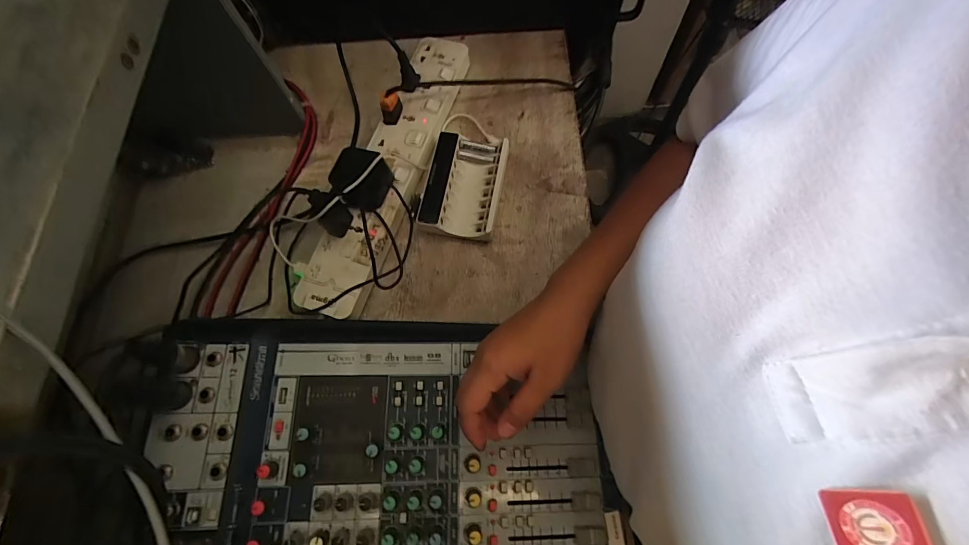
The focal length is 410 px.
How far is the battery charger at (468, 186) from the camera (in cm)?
47.2
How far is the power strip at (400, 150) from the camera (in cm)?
48.2
